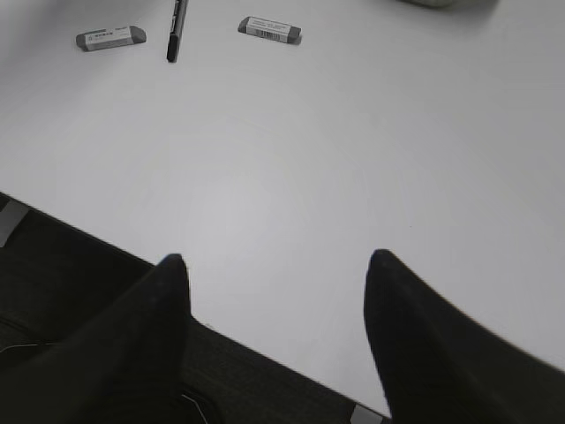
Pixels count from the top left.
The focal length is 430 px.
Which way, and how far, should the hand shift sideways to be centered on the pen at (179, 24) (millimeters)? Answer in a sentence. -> The left/right gap between the gripper fingers and the pen at (179, 24) measures 95 mm left.
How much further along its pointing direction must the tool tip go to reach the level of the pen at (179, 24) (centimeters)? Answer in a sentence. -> To be level with the pen at (179, 24), the gripper must still advance 38.2 cm.
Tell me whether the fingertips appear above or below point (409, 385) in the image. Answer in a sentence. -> In the image, the fingertips are above point (409, 385).
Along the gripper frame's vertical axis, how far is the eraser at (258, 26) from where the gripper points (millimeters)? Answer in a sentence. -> The up/down offset of the eraser at (258, 26) from the tool axis, in the end effector's frame, is 47 mm up.
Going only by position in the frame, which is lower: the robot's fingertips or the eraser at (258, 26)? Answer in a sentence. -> The robot's fingertips are lower in the frame.
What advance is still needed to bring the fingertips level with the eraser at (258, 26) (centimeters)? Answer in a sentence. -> In the gripper's forward direction, the gap from the tips to the eraser at (258, 26) measures 37.3 cm.
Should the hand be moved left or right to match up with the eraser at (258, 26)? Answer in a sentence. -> From the hand's current position, the eraser at (258, 26) is to the left.
